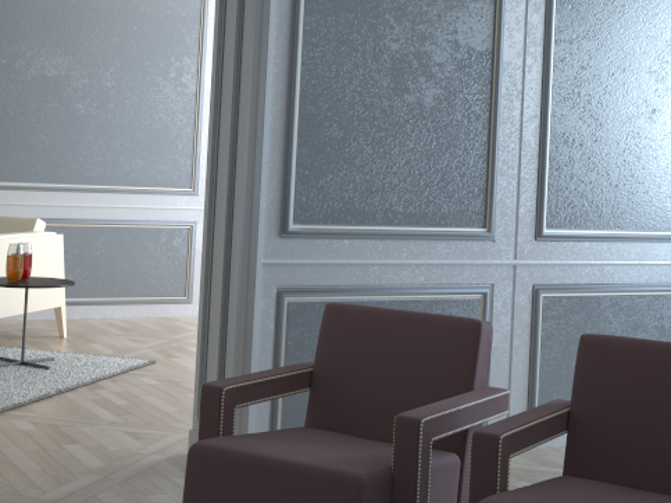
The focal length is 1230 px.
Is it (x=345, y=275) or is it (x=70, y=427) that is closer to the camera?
(x=345, y=275)

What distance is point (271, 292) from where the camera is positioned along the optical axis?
3917mm

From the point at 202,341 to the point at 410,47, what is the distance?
1182mm

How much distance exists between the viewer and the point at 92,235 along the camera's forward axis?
738 cm

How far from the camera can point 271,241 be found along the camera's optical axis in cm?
390

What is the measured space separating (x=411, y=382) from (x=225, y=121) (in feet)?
4.41

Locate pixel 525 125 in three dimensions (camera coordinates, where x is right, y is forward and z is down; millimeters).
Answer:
(675, 4323, -444)

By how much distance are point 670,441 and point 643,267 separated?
6.84 ft

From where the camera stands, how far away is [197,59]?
24.9ft

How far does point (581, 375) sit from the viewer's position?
2749 millimetres

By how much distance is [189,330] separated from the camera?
7.11 m

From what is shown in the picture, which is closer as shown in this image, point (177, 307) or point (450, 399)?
point (450, 399)

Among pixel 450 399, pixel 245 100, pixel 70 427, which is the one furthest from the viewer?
pixel 70 427

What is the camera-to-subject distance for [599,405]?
271 cm

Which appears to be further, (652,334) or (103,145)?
(103,145)

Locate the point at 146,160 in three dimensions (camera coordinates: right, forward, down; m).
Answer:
(-1.14, 7.49, -0.55)

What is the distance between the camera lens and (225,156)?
157 inches

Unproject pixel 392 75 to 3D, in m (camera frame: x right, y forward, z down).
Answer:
(0.19, 4.05, -0.58)

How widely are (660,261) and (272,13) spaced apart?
1.84m

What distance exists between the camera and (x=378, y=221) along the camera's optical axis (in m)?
4.07

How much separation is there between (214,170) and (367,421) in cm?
130

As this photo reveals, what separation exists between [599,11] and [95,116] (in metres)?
3.74

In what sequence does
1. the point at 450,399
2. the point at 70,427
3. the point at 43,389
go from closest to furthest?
the point at 450,399, the point at 70,427, the point at 43,389
